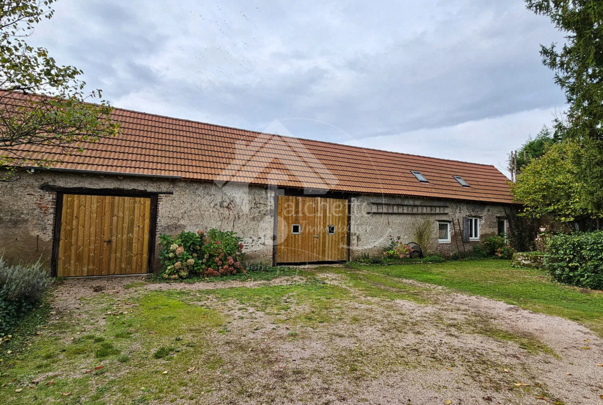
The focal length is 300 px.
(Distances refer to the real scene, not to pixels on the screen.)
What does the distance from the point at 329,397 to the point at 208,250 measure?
6211 mm

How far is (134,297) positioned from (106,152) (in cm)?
489

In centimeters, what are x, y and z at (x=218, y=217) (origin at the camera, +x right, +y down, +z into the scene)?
(-250, 47, 916)

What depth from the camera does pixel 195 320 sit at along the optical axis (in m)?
4.55

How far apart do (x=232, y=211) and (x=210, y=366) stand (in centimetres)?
650

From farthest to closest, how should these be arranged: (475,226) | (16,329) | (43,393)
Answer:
(475,226)
(16,329)
(43,393)

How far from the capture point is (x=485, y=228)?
45.8ft

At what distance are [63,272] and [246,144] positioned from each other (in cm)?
680

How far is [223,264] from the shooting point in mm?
8359

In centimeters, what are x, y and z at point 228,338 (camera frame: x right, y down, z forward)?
(-92, 172, 384)

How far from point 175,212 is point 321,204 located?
477 cm

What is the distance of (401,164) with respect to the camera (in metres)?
14.6

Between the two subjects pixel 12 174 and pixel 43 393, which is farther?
pixel 12 174

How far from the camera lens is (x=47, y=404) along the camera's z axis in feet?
7.85

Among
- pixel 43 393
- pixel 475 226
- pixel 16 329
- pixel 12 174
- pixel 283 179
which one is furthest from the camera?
pixel 475 226

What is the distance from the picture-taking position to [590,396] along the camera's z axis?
2684 mm

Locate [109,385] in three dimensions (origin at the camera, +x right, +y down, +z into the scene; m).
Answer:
(-1.71, 1.62, 2.70)

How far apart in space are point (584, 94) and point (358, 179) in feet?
22.2

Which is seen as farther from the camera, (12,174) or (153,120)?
(153,120)

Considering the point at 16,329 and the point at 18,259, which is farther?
the point at 18,259

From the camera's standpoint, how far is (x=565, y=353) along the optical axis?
3.60m

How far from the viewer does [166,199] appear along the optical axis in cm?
859

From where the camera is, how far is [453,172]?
15.7m
